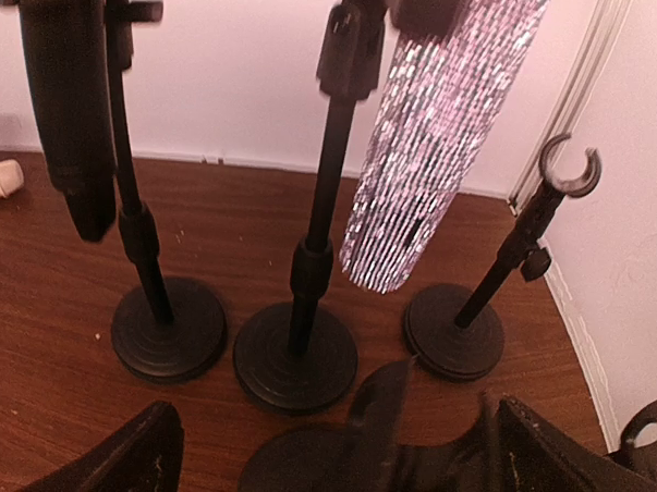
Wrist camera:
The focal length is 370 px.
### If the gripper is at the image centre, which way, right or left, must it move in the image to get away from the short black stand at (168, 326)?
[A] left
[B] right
[B] right

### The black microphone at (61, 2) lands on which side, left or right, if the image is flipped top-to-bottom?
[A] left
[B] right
[A] left

